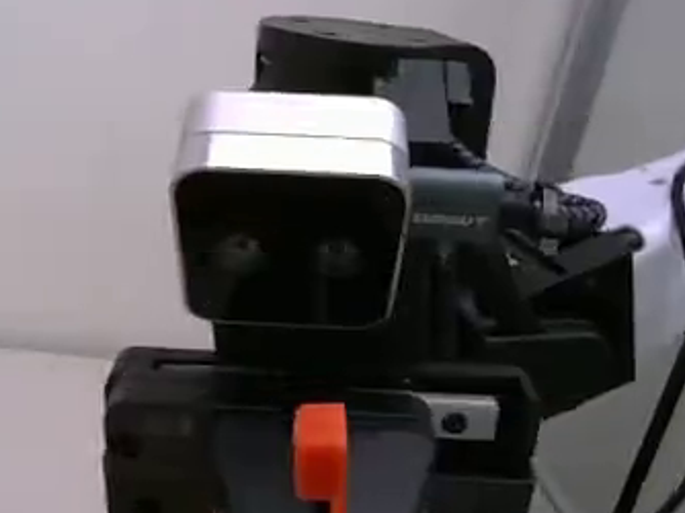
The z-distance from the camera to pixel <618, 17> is 0.88 m.
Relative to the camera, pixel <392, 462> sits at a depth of 0.16 m.
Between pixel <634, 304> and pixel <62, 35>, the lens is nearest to pixel <634, 304>.
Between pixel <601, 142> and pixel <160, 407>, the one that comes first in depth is pixel <160, 407>.
